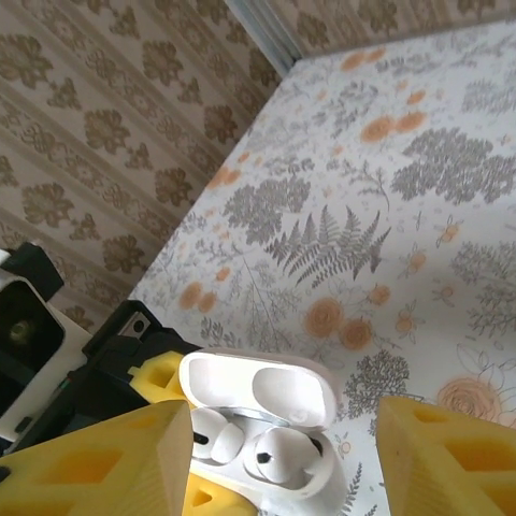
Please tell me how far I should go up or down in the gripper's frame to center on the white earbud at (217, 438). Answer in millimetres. down 36 mm
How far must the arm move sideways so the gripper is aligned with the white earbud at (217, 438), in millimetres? left 20 mm
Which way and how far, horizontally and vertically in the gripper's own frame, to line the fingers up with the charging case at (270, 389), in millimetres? left 4 mm, then down 22 mm
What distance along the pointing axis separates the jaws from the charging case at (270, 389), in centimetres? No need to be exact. 3 cm
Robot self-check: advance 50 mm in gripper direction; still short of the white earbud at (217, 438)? nope
